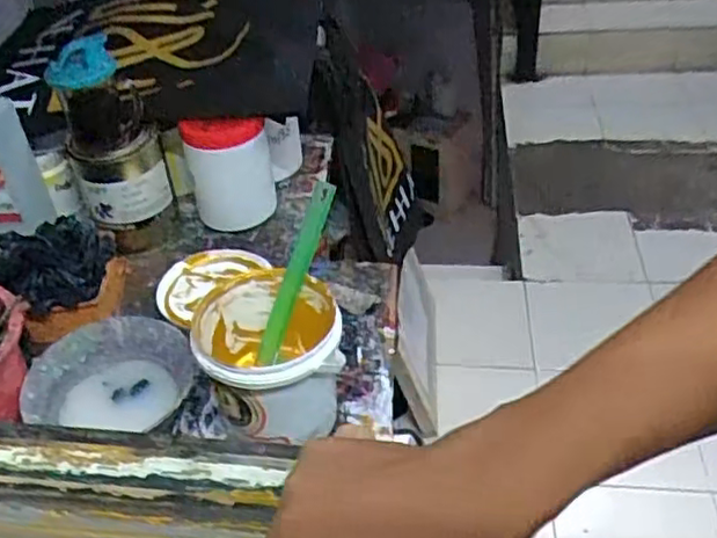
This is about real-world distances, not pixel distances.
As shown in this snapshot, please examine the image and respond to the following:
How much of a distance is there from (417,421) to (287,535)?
1.273 m

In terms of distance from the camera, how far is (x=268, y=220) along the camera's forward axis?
0.954 meters

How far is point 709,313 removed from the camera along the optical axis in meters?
0.352

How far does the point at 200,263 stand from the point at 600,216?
1.533m

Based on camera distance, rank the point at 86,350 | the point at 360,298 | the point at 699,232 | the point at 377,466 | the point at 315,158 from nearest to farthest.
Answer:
the point at 377,466
the point at 86,350
the point at 360,298
the point at 315,158
the point at 699,232

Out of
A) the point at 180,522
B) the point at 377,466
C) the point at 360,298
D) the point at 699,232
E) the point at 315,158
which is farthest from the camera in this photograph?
the point at 699,232

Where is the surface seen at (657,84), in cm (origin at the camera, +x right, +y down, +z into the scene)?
(100.8, -62.7, 265.8)

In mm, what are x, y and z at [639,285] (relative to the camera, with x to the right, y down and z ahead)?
(752, 45, 2102)

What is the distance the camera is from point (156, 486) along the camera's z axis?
1.446 feet

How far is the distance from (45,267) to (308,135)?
1.552 feet

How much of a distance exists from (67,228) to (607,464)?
0.601 metres

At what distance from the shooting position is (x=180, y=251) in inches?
36.12

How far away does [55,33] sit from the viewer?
105.9cm

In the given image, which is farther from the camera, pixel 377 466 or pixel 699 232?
pixel 699 232

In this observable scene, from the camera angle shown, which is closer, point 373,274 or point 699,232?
point 373,274

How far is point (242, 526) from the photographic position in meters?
0.457

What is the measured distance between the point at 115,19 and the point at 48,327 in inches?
19.66

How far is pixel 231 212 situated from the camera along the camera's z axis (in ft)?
3.090

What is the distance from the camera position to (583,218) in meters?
2.148

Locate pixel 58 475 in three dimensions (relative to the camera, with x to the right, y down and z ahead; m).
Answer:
(-0.182, 0.126, 0.446)

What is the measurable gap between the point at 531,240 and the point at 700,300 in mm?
1850

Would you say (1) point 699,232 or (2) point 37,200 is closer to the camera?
(2) point 37,200

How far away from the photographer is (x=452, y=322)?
1.887 meters
